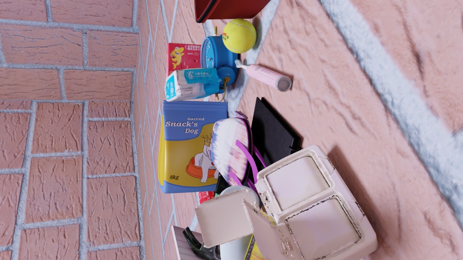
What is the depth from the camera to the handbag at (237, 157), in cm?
65.7
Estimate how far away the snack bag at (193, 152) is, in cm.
85.2
